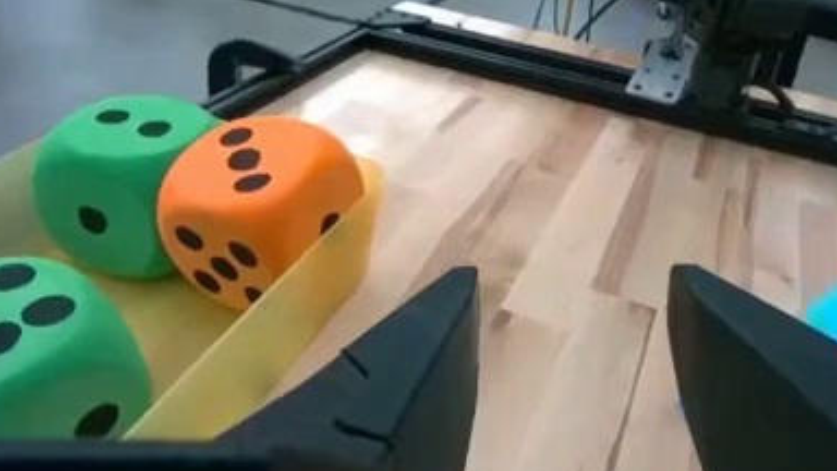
Were the photo reflected across its horizontal midline, where would the yellow tray located at <221, 356> end up, right or left? Answer: left
Does the yellow tray located at <221, 356> come after or before the image centre in a left-to-right scan? Answer: before
